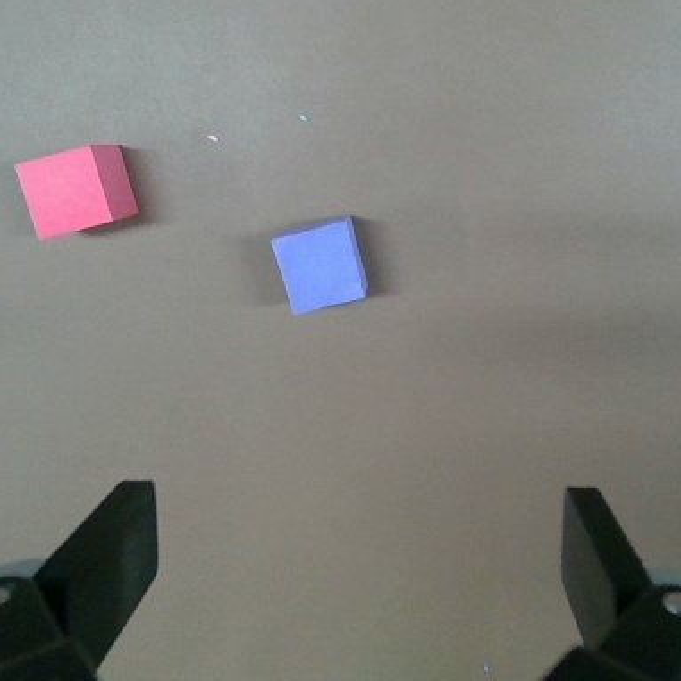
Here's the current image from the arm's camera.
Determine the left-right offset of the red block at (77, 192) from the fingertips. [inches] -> Roughly 9.4 inches to the left for the red block at (77, 192).
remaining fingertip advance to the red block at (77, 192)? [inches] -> Looks like 14.4 inches.
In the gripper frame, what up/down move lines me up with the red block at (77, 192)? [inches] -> In the tool frame, the vertical correction needed to align with the red block at (77, 192) is 3.2 inches up.
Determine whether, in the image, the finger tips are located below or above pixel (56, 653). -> The finger tips appear above pixel (56, 653) in the image.
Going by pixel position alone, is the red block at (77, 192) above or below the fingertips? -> The red block at (77, 192) appears above the fingertips in the image.
